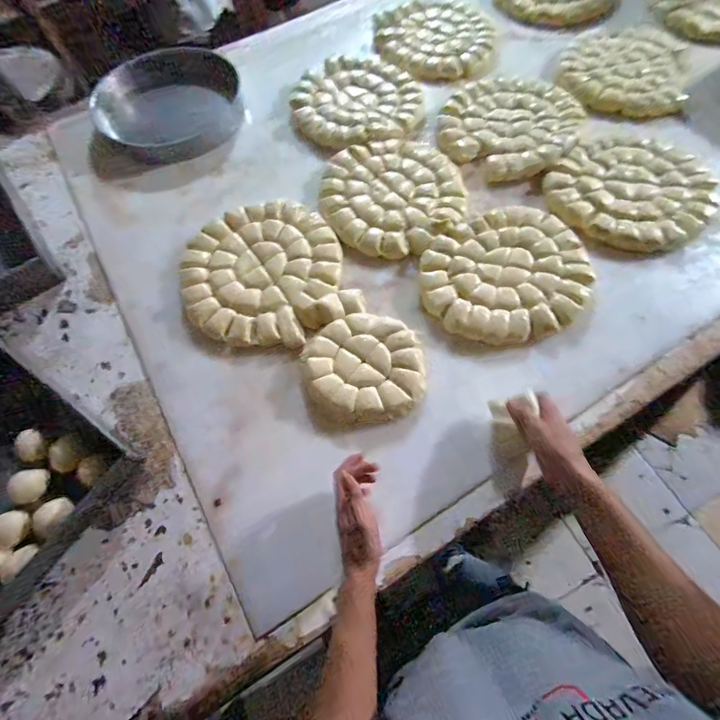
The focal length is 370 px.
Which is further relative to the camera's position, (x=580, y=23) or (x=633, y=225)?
(x=580, y=23)

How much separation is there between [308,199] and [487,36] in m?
0.602

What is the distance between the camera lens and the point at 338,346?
56.9 centimetres

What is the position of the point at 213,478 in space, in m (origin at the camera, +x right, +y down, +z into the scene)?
(-0.206, 0.167, 0.519)

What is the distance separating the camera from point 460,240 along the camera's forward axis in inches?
24.62

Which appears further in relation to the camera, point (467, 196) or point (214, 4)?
point (214, 4)

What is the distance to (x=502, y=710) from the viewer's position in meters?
0.270

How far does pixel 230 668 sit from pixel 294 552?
0.138 metres

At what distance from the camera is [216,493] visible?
514 mm

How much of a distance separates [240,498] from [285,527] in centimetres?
7.5

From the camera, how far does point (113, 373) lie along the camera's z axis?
586mm

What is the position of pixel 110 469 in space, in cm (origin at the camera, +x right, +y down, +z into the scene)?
(-35.1, 15.5, 51.8)

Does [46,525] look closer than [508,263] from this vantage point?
Yes

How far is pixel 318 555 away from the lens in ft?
1.679

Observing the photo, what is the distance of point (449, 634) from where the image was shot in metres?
0.405

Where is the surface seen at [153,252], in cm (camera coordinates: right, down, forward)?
(-39.5, -20.5, 70.6)

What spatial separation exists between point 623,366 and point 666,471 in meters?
1.049

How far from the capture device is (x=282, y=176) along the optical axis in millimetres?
757

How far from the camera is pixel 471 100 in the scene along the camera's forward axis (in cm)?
76.4

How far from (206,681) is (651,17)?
1551mm

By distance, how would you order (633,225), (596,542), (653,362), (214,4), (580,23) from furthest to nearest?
(214,4), (580,23), (633,225), (653,362), (596,542)

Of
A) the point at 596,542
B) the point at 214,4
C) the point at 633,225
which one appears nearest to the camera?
the point at 596,542

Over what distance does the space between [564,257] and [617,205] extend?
0.147m
